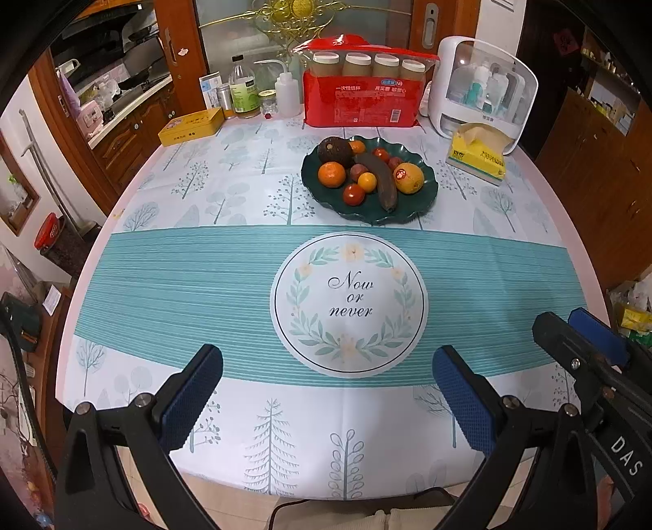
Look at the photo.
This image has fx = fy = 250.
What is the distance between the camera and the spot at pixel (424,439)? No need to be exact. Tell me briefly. The camera sees the spot at pixel (424,439) at a depth of 22 centimeters.
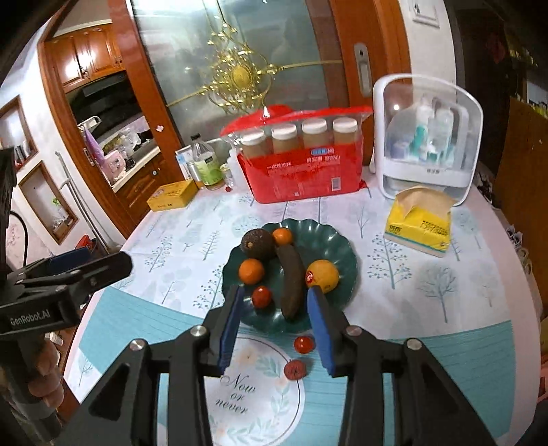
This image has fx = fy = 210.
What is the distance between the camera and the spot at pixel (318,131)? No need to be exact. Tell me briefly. The camera sees the spot at pixel (318,131) at a depth of 39 centimeters.
